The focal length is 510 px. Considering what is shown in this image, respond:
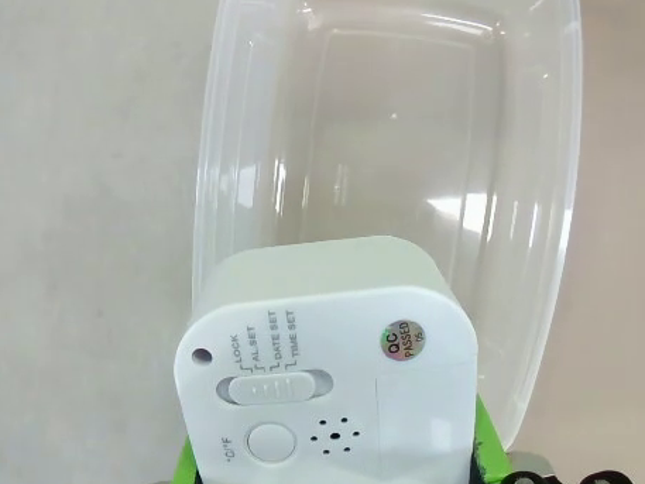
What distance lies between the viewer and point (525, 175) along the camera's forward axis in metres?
0.37

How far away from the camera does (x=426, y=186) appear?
379 mm

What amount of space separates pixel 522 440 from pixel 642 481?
0.15m

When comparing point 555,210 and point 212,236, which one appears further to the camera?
point 212,236

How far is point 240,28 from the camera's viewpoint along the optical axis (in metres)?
0.29

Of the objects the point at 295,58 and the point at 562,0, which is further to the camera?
the point at 295,58

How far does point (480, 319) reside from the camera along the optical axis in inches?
15.15

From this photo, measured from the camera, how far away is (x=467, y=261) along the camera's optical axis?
38.1 cm

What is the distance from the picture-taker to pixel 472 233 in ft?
1.24

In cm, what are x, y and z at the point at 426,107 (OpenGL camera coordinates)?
(7.8, 10.1, -37.0)

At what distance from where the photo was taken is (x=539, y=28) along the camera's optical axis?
30.5cm

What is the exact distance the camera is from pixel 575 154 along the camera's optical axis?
0.26 m

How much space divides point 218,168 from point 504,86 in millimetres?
221

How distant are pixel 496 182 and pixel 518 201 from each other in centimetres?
2.2

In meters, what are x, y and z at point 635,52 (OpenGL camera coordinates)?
(0.251, 0.157, -0.338)

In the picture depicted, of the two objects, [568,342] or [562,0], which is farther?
[568,342]

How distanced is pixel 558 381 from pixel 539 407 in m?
0.03

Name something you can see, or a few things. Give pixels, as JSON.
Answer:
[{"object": "tabletop", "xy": [14, 220]}, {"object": "clear plastic bin", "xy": [521, 123]}, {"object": "bare clock", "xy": [323, 432]}]
